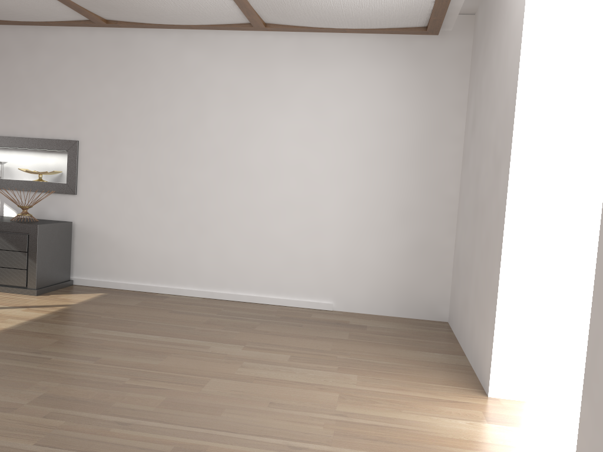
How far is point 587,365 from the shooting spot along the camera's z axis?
1.59m

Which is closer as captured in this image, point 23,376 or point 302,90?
point 23,376

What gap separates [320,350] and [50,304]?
2262 mm

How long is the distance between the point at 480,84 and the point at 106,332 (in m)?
3.18

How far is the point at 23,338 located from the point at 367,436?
7.47ft

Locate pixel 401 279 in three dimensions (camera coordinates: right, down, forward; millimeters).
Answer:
(873, 463, 4542)

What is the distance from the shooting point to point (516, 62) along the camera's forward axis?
2.79 m

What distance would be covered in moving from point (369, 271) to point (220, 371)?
1.99 meters

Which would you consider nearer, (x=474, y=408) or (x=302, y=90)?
(x=474, y=408)

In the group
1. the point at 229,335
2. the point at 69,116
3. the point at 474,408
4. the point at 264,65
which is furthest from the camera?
the point at 69,116

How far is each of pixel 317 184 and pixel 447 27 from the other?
1.64m

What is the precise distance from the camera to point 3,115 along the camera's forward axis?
16.5ft

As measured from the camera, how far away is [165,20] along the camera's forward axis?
14.0 ft

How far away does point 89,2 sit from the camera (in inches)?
155

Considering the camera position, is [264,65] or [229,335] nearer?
[229,335]

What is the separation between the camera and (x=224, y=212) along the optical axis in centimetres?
475

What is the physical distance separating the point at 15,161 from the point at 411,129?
3941 millimetres

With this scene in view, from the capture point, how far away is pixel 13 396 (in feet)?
7.97

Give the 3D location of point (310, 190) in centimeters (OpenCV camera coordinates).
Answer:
(8, -32, 462)

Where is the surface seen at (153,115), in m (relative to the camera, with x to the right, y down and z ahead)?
(-1.35, -1.02, 4.80)

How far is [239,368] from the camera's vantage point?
118 inches

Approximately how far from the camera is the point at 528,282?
2762 millimetres

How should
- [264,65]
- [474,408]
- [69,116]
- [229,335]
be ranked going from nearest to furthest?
[474,408], [229,335], [264,65], [69,116]
